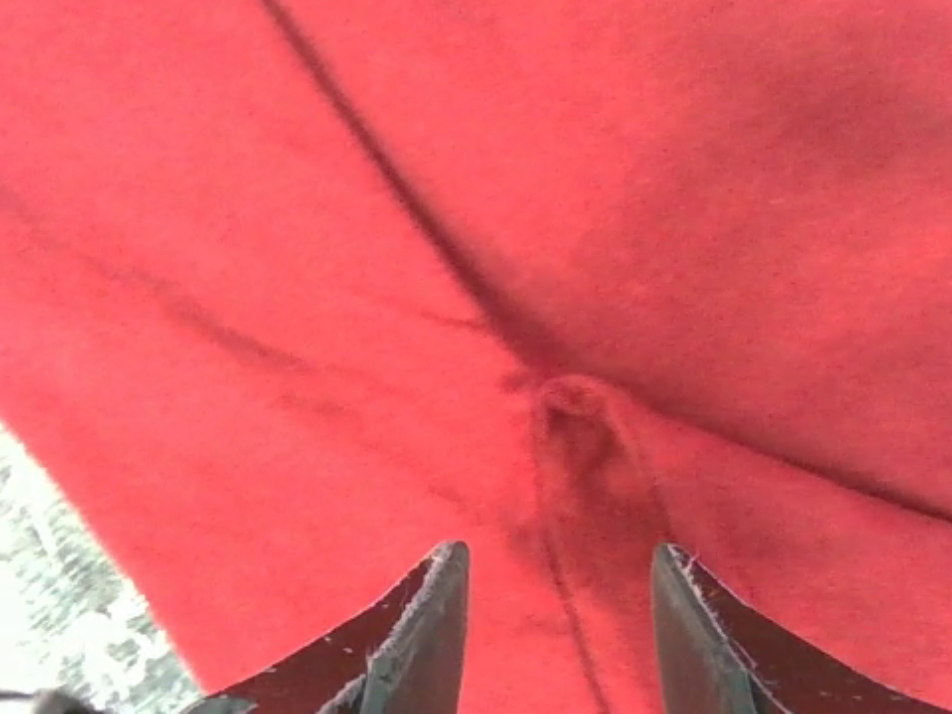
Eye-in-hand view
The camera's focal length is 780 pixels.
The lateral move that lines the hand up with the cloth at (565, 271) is 0.2 cm right.
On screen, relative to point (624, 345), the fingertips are lower.
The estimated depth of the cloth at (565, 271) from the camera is 17.1 cm.
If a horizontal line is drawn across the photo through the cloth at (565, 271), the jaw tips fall below it.
